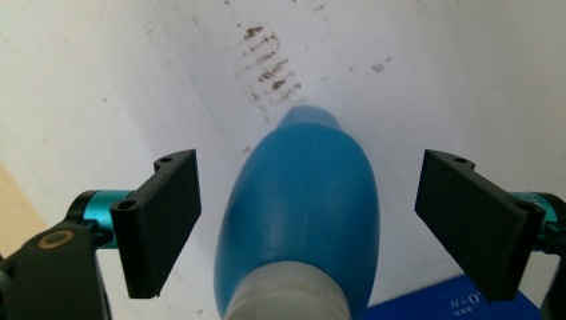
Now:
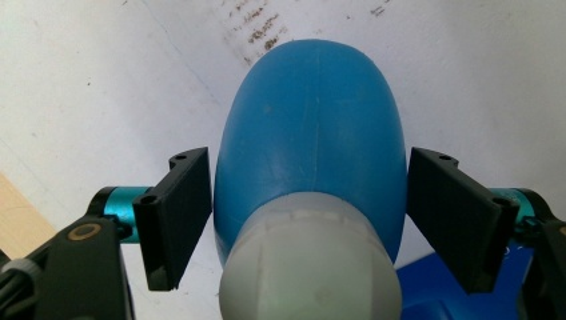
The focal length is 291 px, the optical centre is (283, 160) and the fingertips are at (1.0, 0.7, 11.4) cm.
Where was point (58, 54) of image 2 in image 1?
[79, 69]
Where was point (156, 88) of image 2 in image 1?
[168, 111]
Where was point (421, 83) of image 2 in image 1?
[412, 135]
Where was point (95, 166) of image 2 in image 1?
[100, 175]
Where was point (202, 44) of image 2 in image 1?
[215, 77]
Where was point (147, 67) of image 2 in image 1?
[161, 91]
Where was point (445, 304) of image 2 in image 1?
out of view
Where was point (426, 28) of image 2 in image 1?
[421, 87]
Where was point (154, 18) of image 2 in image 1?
[174, 48]
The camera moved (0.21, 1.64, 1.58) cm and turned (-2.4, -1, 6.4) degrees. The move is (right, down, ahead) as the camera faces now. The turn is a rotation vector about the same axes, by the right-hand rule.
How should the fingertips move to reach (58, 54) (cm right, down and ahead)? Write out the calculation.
In image 1: (79, 69)
Lens distortion: small
Corrected for the turn = (79, 69) rotated by (2.4, 1, -6.4) degrees = (75, 80)
Parallax in y = 80 - 54 = 26 px
Pixels from centre = 80 - 160 = -80 px
Depth = (focal length × move down - pixels from centre × move ahead) / parallax = (291 × 1.64 - (-80) × 1.58) / 26 = (477.24 - (-126.4)) / 26 = 603.64 / 26 = 23.2 cm
Right of the camera ≈ -18.2 cm
Down from the camera ≈ -8.6 cm
Offset = (right, down, depth) - fingertips = (-18.2, -8.6, 23.2) - (1.0, 0.7, 11.4) = (-19.2, -9.3, 11.8) cm
Between the fingers? no
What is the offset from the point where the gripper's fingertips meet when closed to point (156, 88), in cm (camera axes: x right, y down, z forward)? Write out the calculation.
In image 1: (168, 111)
Lens distortion: small
Corrected for the turn = (168, 111) rotated by (2.4, 1, -6.4) degrees = (168, 112)
Parallax in y = 112 - 88 = 24 px
Pixels from centre = 112 - 160 = -48 px
Depth = (focal length × move down - pixels from centre × move ahead) / parallax = (291 × 1.64 - (-48) × 1.58) / 24 = (477.24 - (-75.84)) / 24 = 553.08 / 24 = 23.0 cm
Right of the camera = (x - centre x) × depth / focal length = (156 - 283) × 23.0 / 291 = -10.0 cm
Down from the camera = (y - centre y) × depth / focal length = (88 - 160) × 23.0 / 291 = -5.7 cm
Offset = (right, down, depth) - fingertips = (-10.0, -5.7, 23.0) - (1.0, 0.7, 11.4) = (-11.0, -6.4, 11.6) cm
Between the fingers? no
